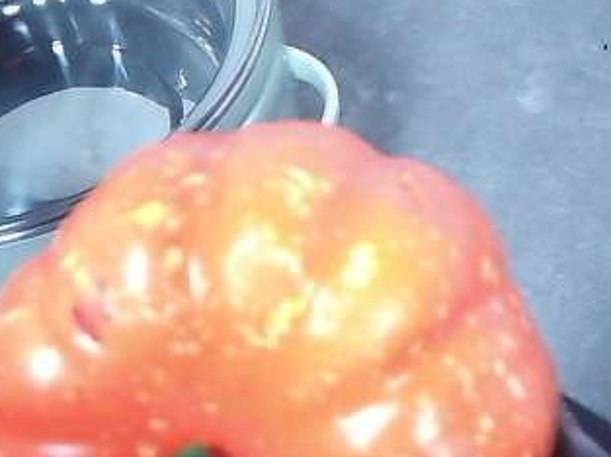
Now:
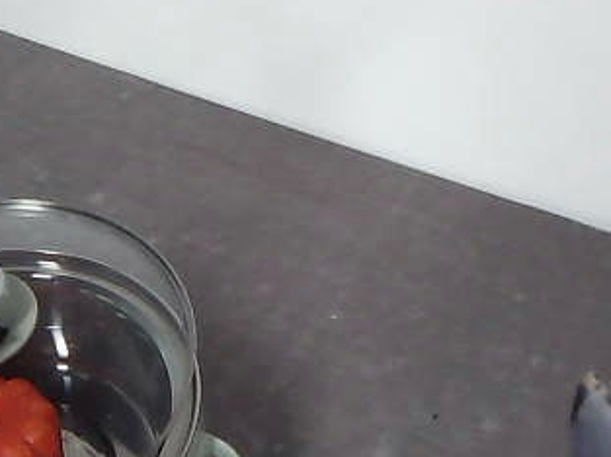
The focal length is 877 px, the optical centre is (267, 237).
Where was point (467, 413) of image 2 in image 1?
out of view
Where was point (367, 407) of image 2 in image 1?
[511, 41]
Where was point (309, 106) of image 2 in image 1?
out of view
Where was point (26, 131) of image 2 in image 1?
out of view
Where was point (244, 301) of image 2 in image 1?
out of view
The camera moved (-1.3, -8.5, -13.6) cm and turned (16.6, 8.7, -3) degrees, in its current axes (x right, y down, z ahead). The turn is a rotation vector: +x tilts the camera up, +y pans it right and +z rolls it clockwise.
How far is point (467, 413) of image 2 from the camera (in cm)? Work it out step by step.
In image 1: out of view, so can't triangulate
Depth by eye ≈ 67.4 cm
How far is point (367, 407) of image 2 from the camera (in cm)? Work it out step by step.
In image 1: (511, 41)
Lens distortion: small
Corrected for the turn = (511, 41) rotated by (-16.6, -8.7, 3) degrees = (371, 310)
Disparity in y = 310 - 407 = -97 px
Pixels from centre = 310 - 237 = 73 px
Depth = (focal length × move down - pixels from centre × move ahead) / disparity = (877 × (-8.5) - 73 × (-13.6)) / (-97) = (-7454.5 - (-992.8)) / (-97) = -6461.7 / (-97) = 66.6 cm
